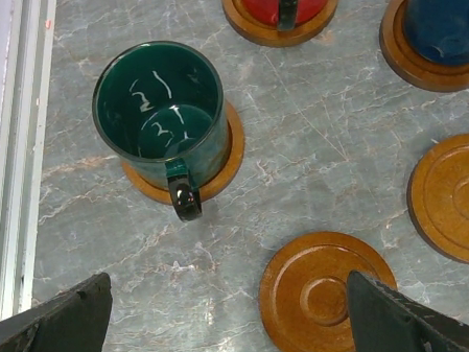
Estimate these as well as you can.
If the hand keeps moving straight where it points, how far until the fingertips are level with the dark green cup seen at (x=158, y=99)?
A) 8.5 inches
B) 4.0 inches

A

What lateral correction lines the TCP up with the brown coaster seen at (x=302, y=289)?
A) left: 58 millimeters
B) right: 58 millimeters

B

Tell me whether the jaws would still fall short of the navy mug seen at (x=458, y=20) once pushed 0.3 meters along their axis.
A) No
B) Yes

A

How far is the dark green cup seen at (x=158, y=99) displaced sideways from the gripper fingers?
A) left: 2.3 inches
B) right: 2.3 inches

A

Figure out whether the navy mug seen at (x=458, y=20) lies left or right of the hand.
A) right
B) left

A

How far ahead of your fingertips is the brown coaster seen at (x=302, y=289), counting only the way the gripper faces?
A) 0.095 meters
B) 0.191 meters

A

